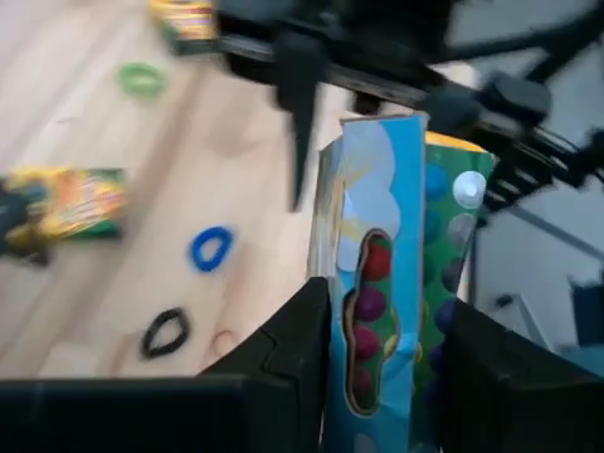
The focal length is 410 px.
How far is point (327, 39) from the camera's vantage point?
20.8 cm

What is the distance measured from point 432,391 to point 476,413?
0.01 metres

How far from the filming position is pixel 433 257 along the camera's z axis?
7.3cm

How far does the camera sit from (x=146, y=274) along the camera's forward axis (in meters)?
0.45

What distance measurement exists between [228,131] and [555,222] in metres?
2.08

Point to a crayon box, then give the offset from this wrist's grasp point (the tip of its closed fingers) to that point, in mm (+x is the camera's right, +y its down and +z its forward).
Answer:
[379,215], offset (-5, -22, -34)

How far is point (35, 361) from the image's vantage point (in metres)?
0.39

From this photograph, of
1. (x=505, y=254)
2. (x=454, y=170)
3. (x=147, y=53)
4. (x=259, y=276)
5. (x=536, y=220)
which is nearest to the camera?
(x=454, y=170)

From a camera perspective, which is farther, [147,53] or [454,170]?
[147,53]

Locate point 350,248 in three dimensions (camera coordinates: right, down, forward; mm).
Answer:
(9, 4, 76)

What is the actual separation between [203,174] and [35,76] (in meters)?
0.22

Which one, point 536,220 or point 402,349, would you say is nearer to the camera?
point 402,349

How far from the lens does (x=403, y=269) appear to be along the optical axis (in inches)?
2.84

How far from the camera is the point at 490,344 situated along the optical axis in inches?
2.60

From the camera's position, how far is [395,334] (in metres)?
0.07

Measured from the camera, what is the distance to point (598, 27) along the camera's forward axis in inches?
20.55

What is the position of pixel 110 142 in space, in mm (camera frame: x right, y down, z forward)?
(-223, -98, 495)

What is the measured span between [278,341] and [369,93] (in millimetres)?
187
